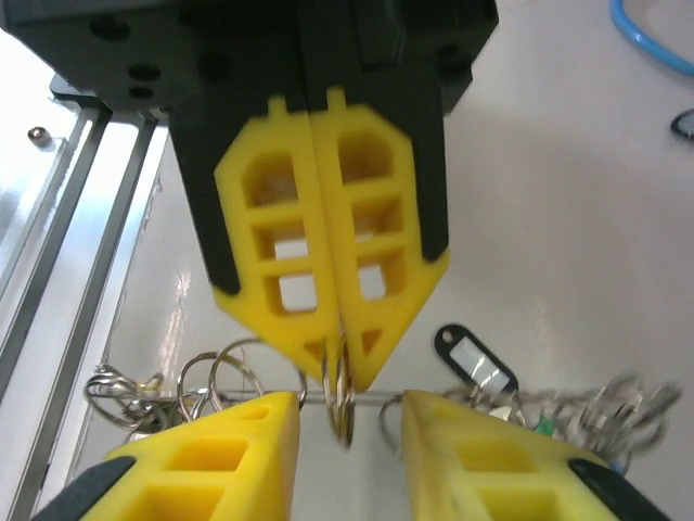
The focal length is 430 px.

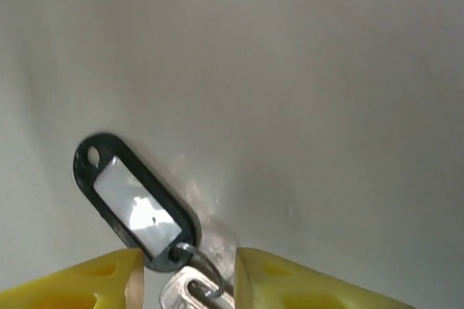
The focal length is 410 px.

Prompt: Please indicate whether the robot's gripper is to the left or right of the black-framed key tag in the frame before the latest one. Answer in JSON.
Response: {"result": "left"}

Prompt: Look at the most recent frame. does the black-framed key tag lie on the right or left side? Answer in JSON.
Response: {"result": "left"}

